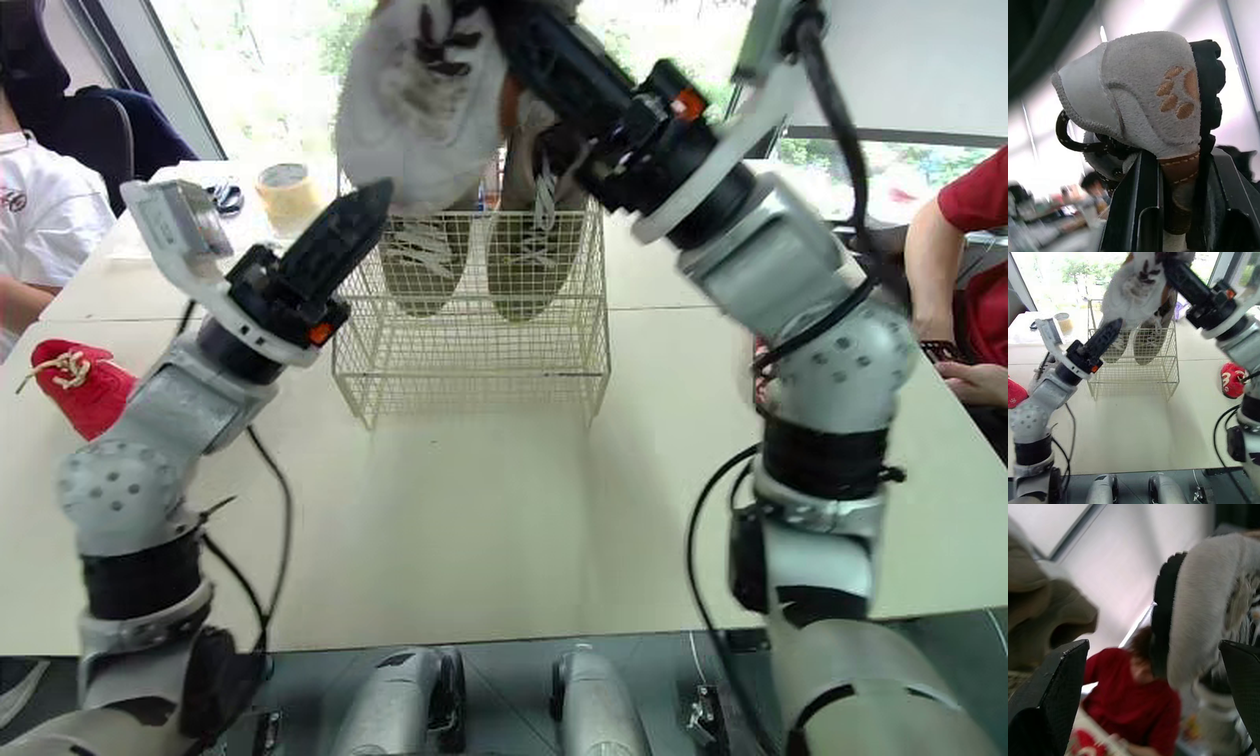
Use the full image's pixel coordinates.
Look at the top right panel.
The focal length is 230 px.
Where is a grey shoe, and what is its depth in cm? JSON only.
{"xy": [1146, 88], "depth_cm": 7.3}
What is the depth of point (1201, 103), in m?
0.077
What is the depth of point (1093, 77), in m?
0.077
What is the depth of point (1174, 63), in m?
0.073
